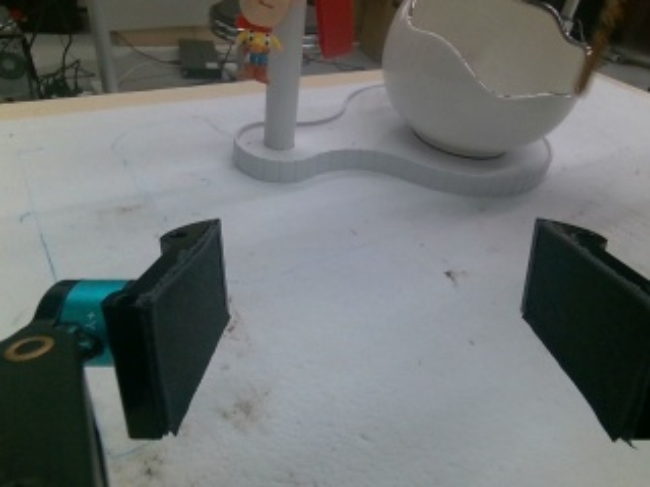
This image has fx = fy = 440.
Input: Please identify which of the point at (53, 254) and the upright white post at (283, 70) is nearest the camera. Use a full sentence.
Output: Looking at the point at (53, 254) and the upright white post at (283, 70), what sits nearer the lens is the point at (53, 254).
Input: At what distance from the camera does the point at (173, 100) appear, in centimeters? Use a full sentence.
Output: The depth of the point at (173, 100) is 35.4 centimeters.
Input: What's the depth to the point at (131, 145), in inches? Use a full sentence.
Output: Relative to the camera, the point at (131, 145) sits at a depth of 11.5 inches.
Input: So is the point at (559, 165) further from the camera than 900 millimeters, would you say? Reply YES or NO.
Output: NO
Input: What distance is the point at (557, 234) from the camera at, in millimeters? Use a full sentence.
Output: Looking through the camera, the point at (557, 234) is about 92 millimeters away.
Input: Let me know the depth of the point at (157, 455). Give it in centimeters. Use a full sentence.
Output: Seen from the camera, the point at (157, 455) lies at a depth of 14.5 centimeters.
